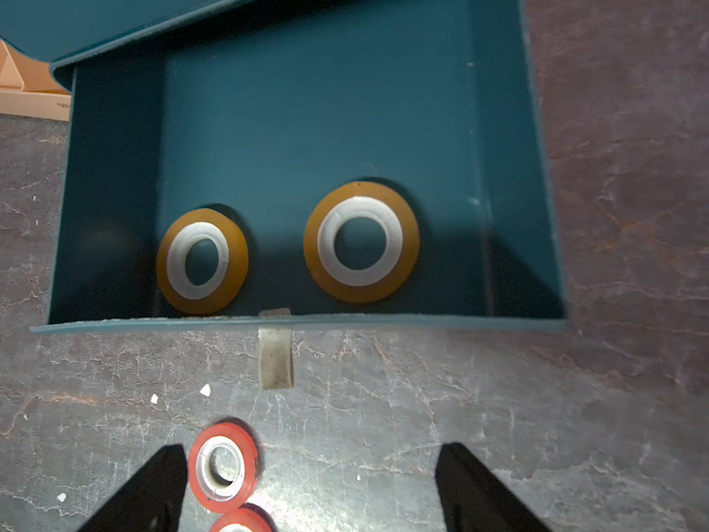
Q: quick one: wrist camera frame, up or down for the fingers to point at the drawer near (518, 195)
A: up
Q: Need depth of the drawer near (518, 195) from the camera. (Unit: millimeters) No need to be exact.
A: 111
Q: left or right for the drawer near (518, 195)
A: right
